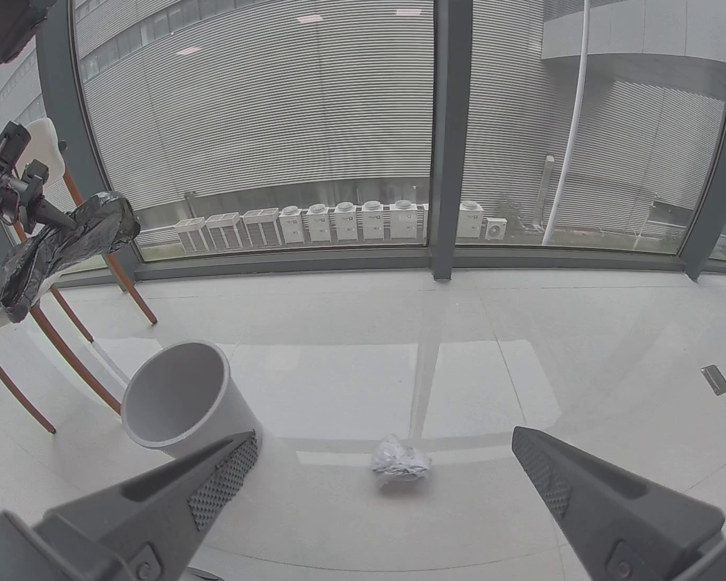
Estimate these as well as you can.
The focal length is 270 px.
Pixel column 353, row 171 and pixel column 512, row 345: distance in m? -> 0.766
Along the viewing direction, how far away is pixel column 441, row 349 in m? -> 0.722
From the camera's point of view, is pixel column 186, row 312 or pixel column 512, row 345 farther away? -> pixel column 186, row 312
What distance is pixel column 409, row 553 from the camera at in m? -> 0.359
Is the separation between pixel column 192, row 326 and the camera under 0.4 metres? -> no
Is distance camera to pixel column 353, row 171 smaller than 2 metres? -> yes
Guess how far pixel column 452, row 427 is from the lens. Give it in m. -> 0.547
